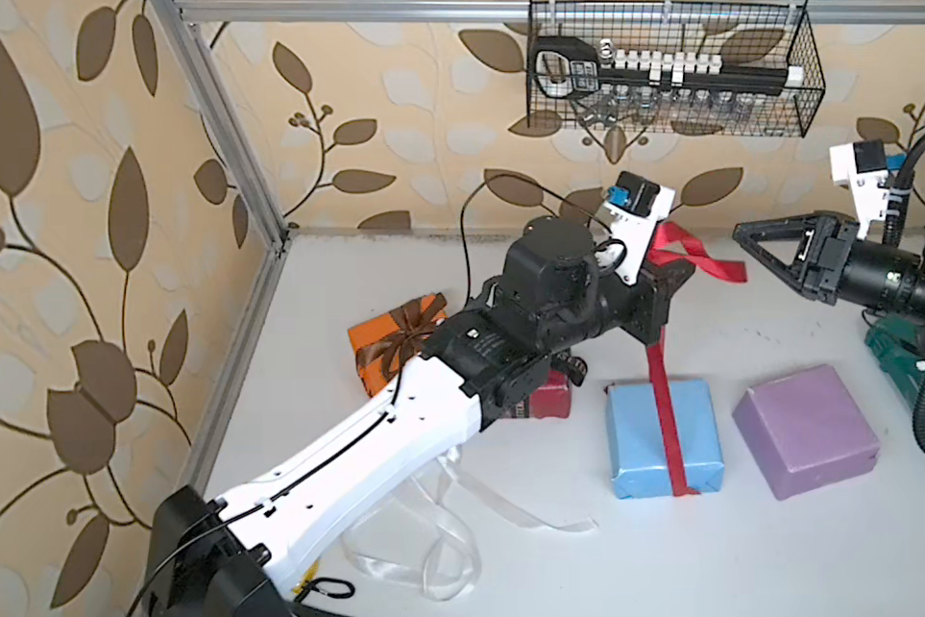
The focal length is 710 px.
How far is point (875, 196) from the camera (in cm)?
62.6
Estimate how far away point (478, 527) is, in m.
0.90
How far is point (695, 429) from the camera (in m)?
0.90
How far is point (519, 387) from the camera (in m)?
0.55
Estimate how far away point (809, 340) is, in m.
1.08
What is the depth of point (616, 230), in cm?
61.0
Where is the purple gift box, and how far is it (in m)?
(804, 430), 0.899 m
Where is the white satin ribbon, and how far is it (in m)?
(449, 561), 0.870 m
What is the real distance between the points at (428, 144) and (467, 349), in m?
0.66
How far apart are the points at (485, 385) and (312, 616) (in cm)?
50.8
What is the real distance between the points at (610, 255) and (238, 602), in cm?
38.4
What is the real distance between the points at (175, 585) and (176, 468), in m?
0.62
